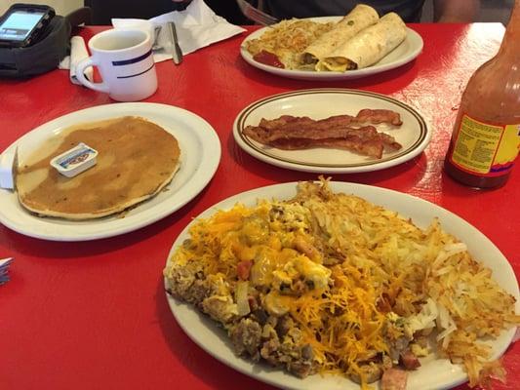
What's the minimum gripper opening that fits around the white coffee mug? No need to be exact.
10 cm
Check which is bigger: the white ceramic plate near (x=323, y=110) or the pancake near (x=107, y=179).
the white ceramic plate
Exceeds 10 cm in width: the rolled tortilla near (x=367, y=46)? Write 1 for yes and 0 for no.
0
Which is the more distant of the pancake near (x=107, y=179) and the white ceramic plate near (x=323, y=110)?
the white ceramic plate
